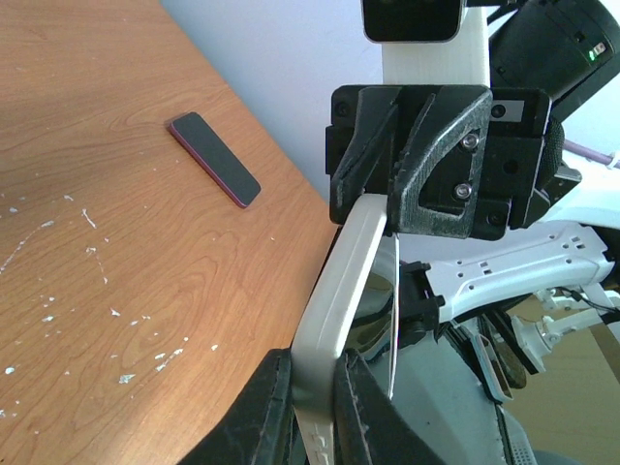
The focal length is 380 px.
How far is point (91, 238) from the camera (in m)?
0.33
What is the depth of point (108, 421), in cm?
26.6
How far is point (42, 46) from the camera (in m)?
0.40
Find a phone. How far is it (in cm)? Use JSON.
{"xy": [190, 130], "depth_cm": 50.8}
